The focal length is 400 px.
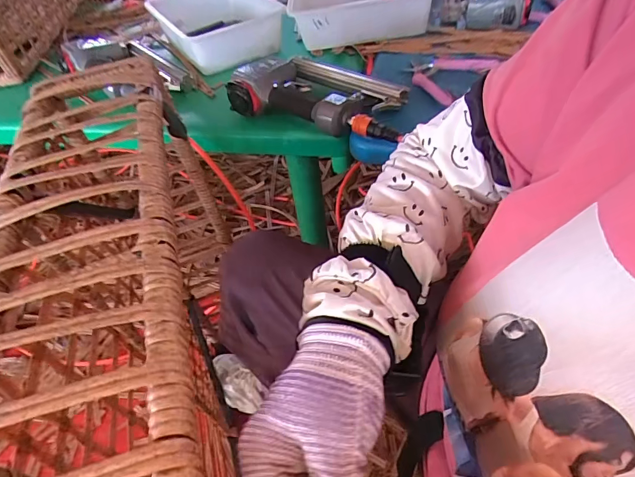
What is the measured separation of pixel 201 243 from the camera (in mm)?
698

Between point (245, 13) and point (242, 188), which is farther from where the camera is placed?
point (242, 188)

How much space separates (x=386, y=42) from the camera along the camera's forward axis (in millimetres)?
695

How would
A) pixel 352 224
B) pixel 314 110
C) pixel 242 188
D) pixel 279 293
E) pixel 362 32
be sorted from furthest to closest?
pixel 242 188, pixel 362 32, pixel 314 110, pixel 279 293, pixel 352 224

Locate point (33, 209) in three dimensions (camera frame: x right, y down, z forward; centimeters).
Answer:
(-20.1, -2.1, 28.4)

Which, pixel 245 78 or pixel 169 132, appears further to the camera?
pixel 245 78

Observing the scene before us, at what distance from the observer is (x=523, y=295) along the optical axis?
205 millimetres

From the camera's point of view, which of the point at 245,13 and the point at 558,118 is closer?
the point at 558,118

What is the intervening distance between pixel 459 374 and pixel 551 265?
0.10m

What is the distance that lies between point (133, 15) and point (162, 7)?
0.10 m

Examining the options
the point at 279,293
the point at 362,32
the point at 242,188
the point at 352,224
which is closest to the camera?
the point at 352,224

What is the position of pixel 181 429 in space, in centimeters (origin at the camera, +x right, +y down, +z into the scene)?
(-6.2, 8.7, 18.5)

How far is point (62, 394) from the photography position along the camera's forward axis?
194 mm

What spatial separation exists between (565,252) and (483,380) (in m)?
0.09

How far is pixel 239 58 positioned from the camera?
743 millimetres

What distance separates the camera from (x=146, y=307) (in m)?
0.23

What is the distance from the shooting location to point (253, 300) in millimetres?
495

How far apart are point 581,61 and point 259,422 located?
23.9cm

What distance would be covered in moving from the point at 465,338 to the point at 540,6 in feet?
2.74

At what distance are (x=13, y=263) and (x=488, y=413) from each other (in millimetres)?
301

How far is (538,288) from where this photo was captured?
19.5cm

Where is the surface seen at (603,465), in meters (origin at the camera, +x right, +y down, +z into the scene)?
(0.117, 0.093, 0.164)

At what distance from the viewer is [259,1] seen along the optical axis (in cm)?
74.4
